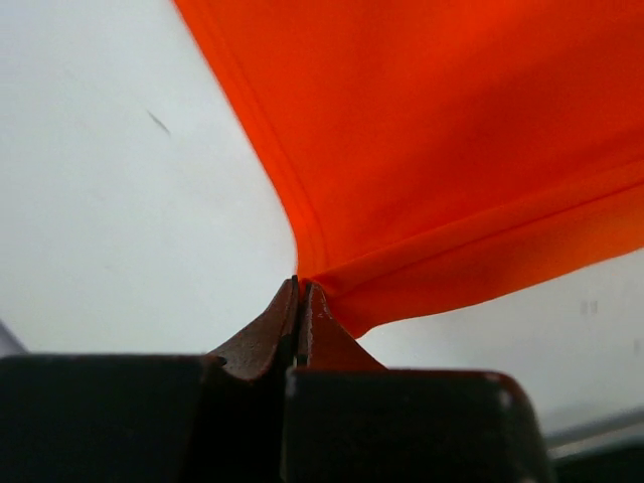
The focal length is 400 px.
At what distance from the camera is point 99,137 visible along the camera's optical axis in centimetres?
24.3

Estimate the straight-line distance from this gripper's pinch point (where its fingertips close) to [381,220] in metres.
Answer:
0.092

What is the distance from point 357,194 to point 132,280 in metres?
0.172

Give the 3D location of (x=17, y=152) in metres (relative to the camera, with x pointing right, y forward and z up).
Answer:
(-0.198, 0.255, 0.060)

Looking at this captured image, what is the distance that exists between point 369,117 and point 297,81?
4.3cm

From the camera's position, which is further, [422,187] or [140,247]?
[140,247]

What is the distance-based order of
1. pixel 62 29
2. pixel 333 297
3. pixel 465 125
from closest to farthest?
pixel 333 297, pixel 465 125, pixel 62 29

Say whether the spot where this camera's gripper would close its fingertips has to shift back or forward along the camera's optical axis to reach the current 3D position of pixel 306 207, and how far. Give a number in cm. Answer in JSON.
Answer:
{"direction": "forward", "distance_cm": 8.1}

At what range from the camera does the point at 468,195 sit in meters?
0.211

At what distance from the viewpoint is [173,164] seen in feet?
0.793

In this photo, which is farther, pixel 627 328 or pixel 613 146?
pixel 627 328

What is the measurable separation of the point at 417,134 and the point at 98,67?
7.39 inches

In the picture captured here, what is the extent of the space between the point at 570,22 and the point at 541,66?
20 mm

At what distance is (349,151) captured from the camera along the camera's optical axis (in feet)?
0.718

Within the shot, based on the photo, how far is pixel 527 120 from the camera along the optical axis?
0.639 ft

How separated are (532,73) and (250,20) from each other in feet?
0.466

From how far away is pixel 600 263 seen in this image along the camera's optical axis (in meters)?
0.223

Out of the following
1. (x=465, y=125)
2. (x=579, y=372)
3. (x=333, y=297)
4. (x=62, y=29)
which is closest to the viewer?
(x=333, y=297)

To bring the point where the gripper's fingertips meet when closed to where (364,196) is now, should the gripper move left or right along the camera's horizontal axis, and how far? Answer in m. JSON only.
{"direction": "right", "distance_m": 0.031}

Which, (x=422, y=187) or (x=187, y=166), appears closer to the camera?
(x=422, y=187)

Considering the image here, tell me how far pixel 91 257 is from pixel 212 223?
0.324 feet

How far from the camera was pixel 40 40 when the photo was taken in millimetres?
227

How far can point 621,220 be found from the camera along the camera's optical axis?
20.3 cm

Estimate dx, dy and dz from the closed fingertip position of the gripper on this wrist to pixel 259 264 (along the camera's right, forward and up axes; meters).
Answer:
(-0.034, 0.108, 0.005)

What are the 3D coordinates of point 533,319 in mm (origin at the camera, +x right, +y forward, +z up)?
(132, 242, -47)

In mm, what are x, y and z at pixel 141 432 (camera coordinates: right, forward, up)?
(-14, 30, -15)

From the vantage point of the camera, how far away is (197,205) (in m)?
0.249
